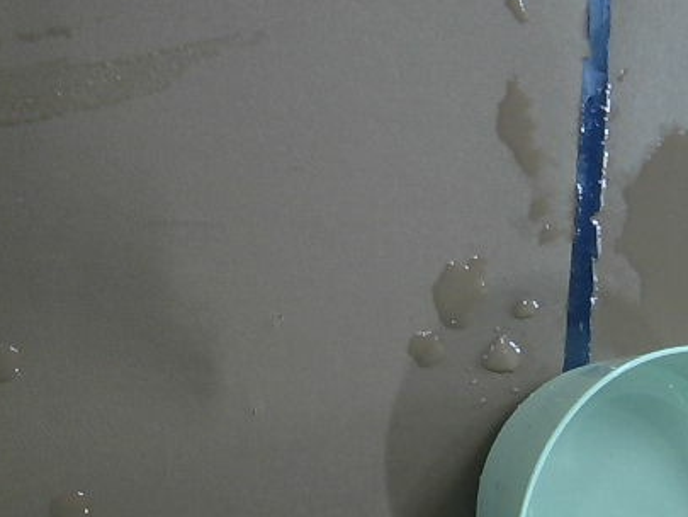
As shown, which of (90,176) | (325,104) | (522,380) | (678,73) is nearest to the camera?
(90,176)

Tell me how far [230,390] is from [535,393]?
10.1 centimetres

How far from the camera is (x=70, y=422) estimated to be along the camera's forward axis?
222 mm

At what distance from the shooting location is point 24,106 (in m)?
0.219

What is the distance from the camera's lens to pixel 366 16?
25.2cm

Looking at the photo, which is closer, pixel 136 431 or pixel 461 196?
pixel 136 431

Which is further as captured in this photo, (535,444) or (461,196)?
(461,196)

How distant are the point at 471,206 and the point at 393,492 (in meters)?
0.097

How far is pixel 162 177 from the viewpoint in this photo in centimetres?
23.1

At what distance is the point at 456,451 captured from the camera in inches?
10.29

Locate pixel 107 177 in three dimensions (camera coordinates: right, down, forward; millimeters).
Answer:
(-67, -23, 226)

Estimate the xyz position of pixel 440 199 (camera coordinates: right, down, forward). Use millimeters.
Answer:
(32, -19, 260)

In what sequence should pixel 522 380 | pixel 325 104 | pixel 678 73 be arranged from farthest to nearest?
pixel 678 73 > pixel 522 380 > pixel 325 104

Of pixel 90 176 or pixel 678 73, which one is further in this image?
pixel 678 73

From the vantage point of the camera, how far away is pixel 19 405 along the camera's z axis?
21.8 centimetres

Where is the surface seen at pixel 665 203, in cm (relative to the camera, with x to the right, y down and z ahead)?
(11.6, -2.0, 28.9)

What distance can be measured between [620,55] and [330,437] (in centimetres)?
16.7

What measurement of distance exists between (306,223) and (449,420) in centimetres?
8.1

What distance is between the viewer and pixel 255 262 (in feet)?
0.788

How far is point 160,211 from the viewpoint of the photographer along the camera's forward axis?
0.231 meters

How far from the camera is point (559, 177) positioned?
0.902ft

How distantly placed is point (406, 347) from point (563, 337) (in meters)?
0.059

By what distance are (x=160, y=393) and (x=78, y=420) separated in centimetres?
2.4
